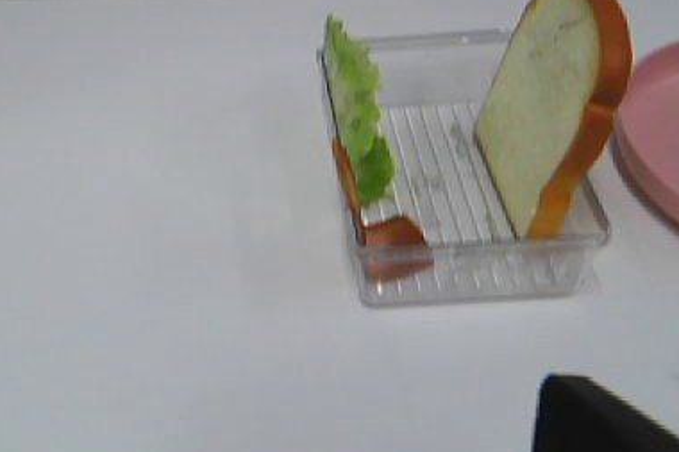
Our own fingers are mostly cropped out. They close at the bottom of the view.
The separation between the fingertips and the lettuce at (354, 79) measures 40.7 cm.
